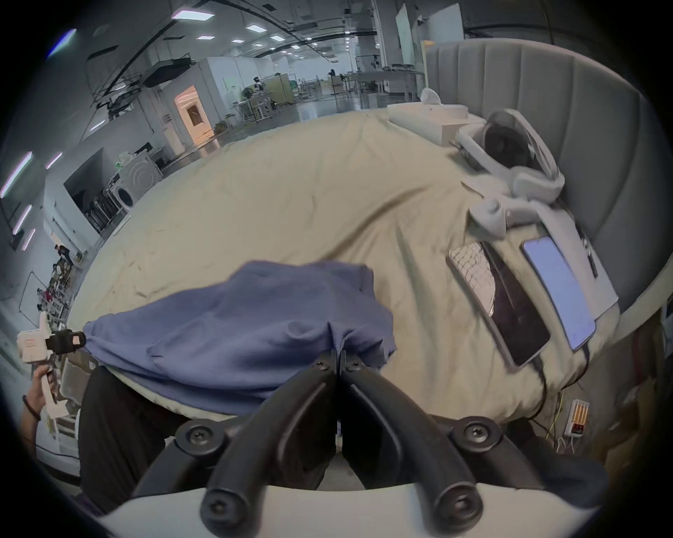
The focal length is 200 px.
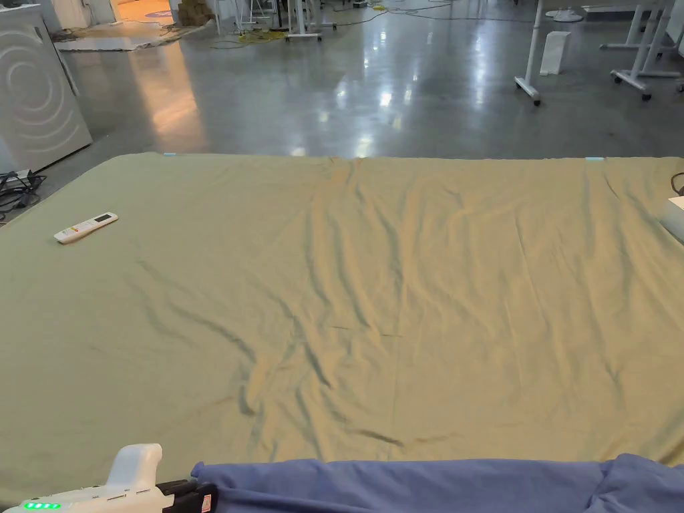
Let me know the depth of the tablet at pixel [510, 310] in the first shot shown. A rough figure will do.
155 mm

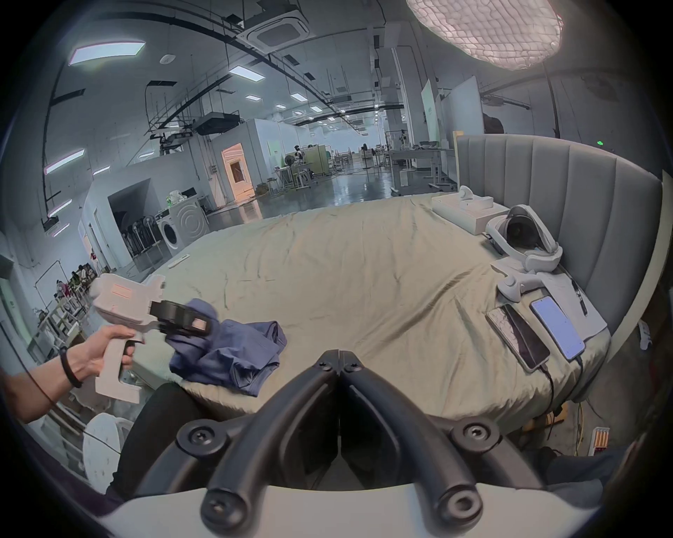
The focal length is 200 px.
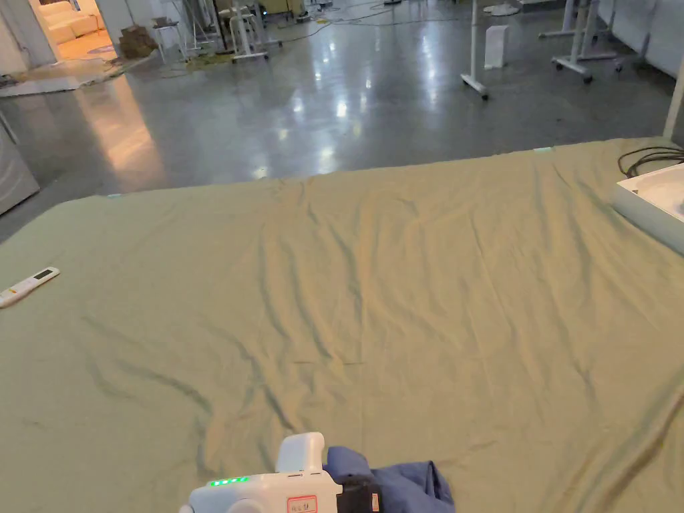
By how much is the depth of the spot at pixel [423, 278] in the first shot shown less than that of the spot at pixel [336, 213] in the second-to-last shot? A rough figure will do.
808 mm

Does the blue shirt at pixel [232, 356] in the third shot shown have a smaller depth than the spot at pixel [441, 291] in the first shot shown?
No

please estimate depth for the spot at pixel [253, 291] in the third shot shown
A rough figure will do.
538 mm

